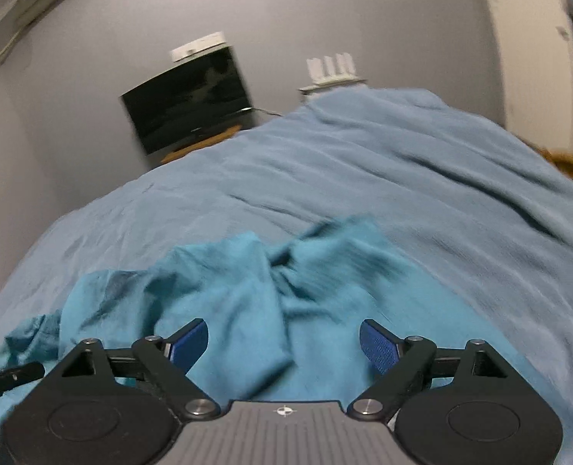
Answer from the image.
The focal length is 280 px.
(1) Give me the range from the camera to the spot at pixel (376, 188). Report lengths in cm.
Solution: 45.4
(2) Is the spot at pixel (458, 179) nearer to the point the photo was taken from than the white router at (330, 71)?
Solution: Yes.
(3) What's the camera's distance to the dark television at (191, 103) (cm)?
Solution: 161.5
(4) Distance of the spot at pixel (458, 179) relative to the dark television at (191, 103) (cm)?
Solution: 168.0
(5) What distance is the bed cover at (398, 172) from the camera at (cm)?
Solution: 46.9
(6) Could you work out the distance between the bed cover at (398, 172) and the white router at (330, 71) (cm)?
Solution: 159.6
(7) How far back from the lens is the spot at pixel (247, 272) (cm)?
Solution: 30.5
